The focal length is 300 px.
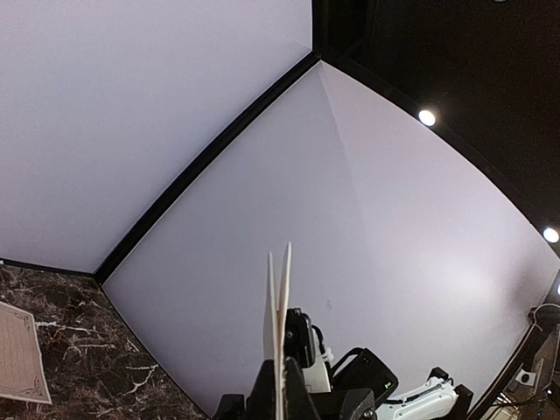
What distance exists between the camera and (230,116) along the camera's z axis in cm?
81.2

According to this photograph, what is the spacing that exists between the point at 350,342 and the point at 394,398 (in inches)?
11.29

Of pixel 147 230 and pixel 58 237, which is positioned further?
pixel 147 230

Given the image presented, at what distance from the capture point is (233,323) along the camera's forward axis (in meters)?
0.699

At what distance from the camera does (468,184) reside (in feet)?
2.293

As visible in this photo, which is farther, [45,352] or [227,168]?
[227,168]

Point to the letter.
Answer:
[280,306]

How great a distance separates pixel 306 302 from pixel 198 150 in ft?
1.607

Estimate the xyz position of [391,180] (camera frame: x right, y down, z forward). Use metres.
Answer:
(0.309, -0.080, 0.738)

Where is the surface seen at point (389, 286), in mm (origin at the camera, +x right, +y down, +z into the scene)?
(281, 180, 669)

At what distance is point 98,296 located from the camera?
653mm

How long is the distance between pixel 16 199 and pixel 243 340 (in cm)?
58.9

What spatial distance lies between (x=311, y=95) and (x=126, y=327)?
2.678 feet

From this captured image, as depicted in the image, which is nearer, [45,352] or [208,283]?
[45,352]

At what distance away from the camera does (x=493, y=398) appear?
20.60 inches

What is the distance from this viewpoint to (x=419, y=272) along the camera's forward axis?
2.184 feet

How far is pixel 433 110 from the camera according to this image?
1.956 metres

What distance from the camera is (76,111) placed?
0.425m
